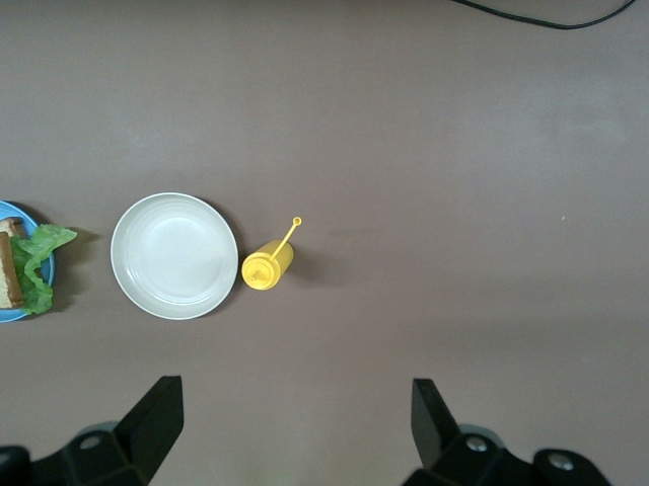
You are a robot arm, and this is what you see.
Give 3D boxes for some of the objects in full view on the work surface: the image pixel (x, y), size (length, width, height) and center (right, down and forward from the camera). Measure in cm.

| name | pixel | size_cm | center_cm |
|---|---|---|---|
| yellow condiment bottle | [263, 269] | [9.6, 4.5, 14.9] | [-5.2, 0.8, 53.7] |
| white plate | [173, 255] | [19.3, 19.3, 1.9] | [-23.1, 2.1, 61.2] |

